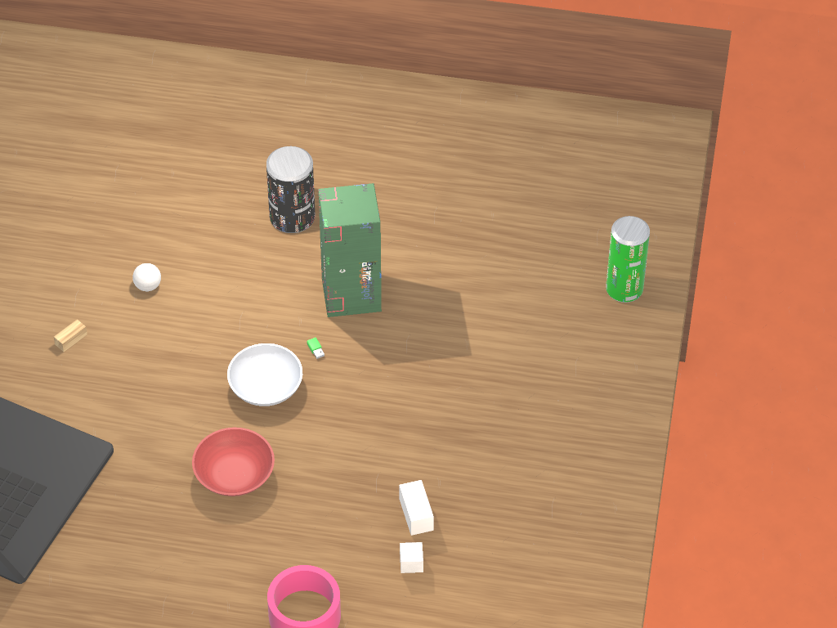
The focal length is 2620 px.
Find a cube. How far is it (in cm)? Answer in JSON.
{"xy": [411, 557], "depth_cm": 340.8}
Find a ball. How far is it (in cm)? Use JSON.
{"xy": [146, 277], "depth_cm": 368.5}
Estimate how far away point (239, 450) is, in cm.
353.9
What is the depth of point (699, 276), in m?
4.537
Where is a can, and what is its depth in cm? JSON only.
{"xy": [290, 189], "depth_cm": 370.1}
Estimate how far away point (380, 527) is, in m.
3.471
